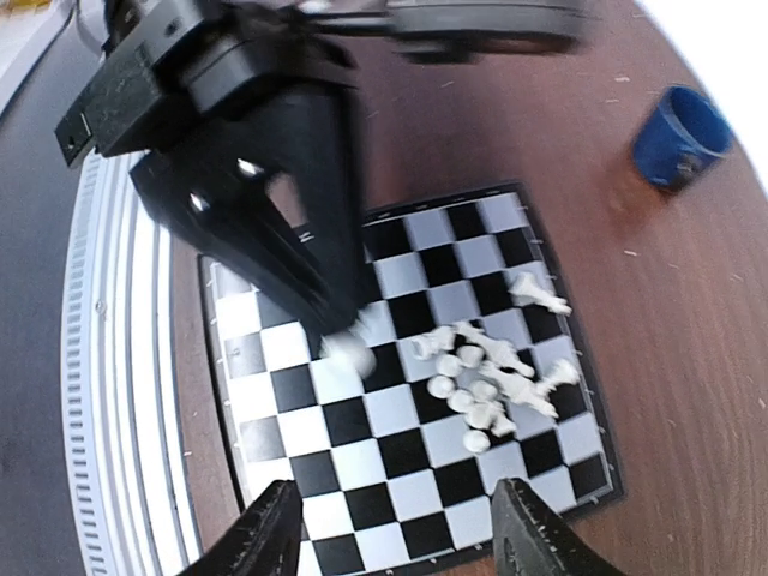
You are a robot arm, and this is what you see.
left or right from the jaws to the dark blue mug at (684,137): Right
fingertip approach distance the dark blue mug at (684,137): 24.9cm
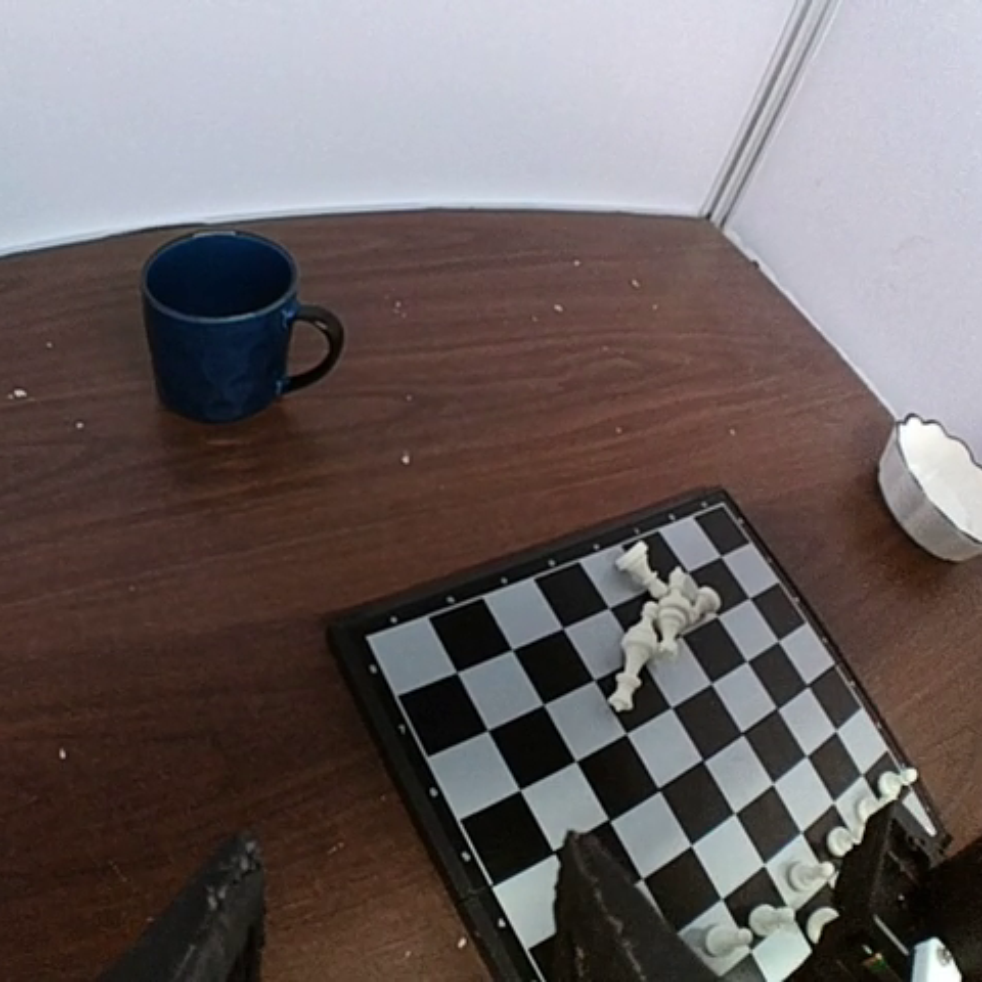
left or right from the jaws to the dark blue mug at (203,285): Left
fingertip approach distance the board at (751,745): 17.6cm
